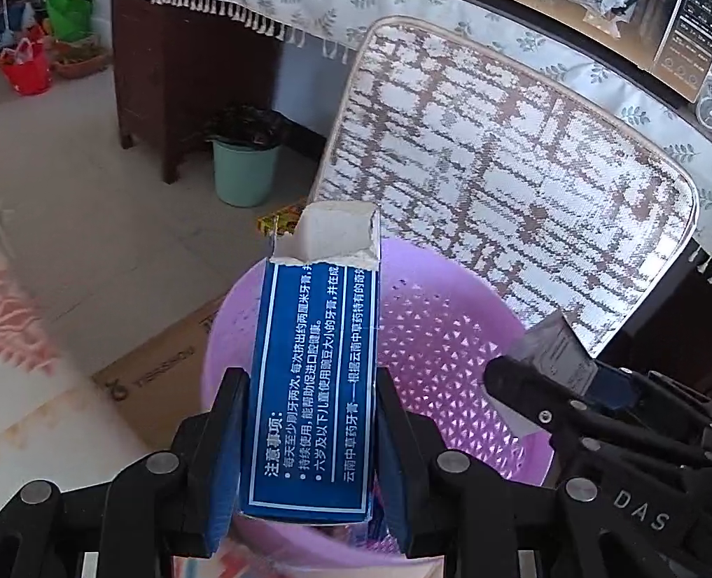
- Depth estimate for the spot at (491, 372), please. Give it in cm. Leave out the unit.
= 17.7
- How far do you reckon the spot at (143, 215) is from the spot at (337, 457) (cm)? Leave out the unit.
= 145.3
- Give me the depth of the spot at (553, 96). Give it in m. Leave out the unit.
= 0.366
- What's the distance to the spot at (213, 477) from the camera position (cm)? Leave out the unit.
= 7.6
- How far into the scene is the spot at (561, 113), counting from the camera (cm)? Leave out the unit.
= 36.8
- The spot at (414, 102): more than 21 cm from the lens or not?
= Yes
